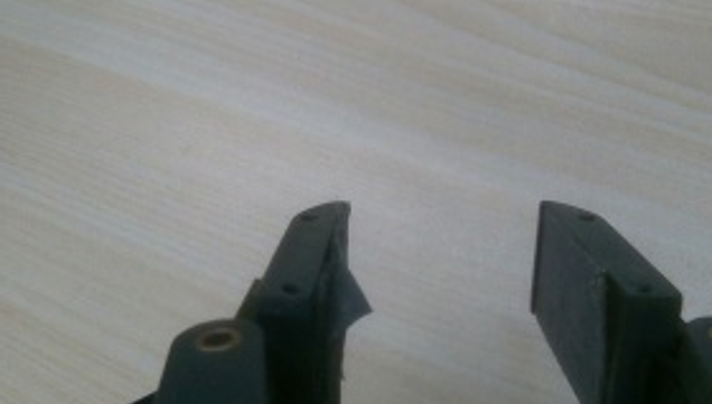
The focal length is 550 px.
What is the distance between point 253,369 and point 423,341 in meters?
0.090

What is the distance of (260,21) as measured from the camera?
7.77 inches

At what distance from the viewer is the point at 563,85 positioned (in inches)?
6.49

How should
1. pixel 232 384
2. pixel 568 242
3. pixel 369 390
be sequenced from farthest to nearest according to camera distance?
pixel 369 390
pixel 568 242
pixel 232 384

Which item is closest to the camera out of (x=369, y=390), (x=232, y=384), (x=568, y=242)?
(x=232, y=384)

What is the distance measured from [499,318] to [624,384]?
7.4cm

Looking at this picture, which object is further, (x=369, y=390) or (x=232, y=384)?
(x=369, y=390)

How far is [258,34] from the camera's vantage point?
195mm

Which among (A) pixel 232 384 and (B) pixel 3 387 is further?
(B) pixel 3 387

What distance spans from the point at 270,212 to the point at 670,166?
0.116 meters

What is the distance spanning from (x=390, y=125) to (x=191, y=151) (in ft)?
0.214

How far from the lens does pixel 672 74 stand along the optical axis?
0.521ft

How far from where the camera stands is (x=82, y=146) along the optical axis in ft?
0.635

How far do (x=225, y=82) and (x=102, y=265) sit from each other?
71 mm

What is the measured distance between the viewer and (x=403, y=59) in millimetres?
180

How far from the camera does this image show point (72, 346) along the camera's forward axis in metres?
0.167

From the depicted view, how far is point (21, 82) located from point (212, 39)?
0.242 ft

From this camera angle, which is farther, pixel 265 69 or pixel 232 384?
pixel 265 69

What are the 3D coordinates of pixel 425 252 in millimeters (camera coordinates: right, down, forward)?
(20, 14, 155)

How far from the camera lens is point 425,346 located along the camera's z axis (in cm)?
14.6

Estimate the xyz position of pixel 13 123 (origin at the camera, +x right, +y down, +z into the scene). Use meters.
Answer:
(-0.121, -0.028, 0.203)

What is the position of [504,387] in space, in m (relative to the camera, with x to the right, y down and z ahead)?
(0.038, 0.048, 0.139)

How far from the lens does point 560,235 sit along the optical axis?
88mm
